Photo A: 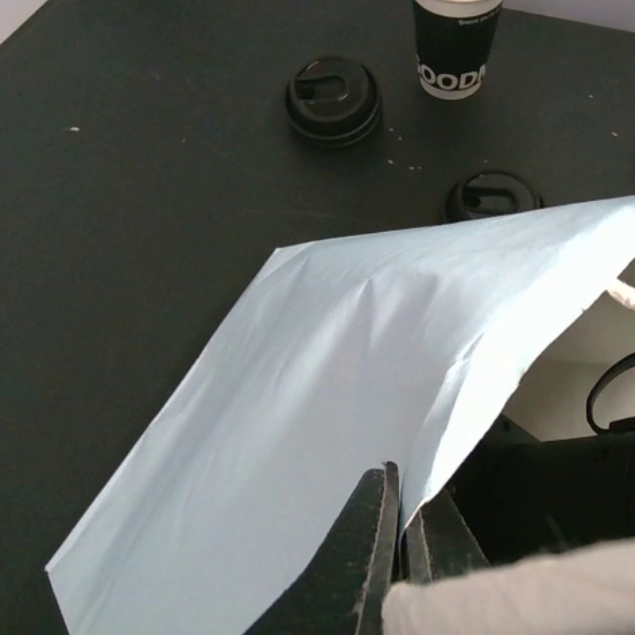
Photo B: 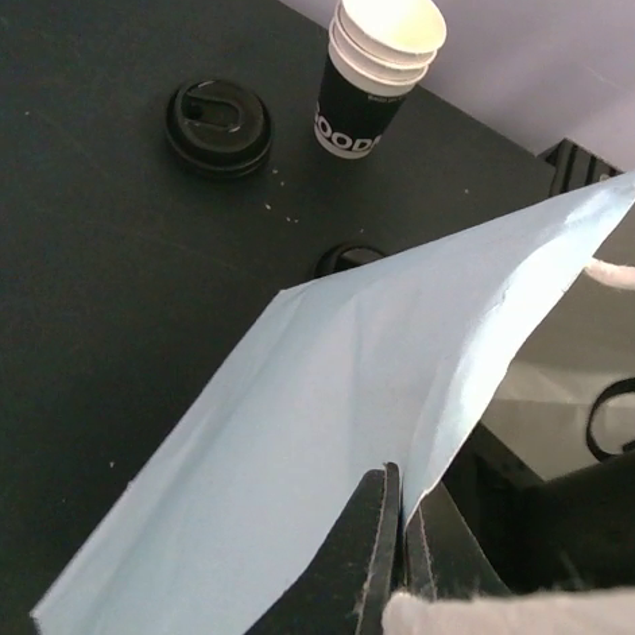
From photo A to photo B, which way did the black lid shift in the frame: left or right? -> Left
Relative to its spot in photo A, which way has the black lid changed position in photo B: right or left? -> Left
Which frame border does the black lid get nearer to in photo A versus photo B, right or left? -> Right
